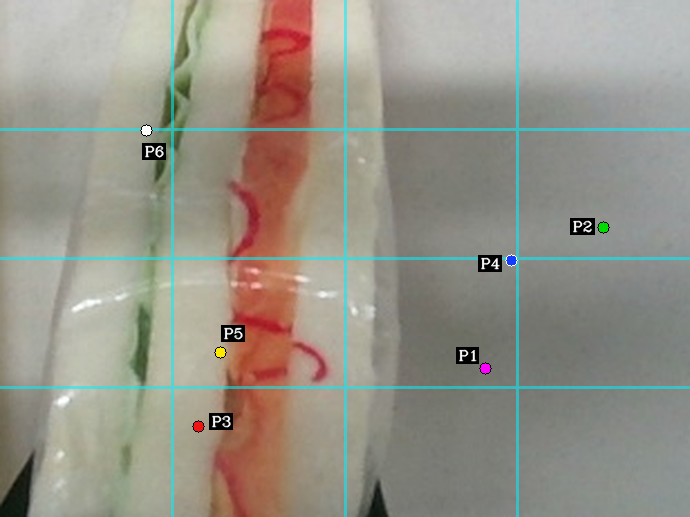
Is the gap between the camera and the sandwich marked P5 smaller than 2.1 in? no
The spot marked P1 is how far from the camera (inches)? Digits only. 8.5
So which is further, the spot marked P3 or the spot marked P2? spot marked P2
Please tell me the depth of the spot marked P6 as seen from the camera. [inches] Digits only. 5.5
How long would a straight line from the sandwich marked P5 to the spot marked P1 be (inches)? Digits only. 4.2
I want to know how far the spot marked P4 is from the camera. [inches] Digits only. 8.2
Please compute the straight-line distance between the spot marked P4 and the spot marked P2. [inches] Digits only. 0.9
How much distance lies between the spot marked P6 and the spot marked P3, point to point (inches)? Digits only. 2.0
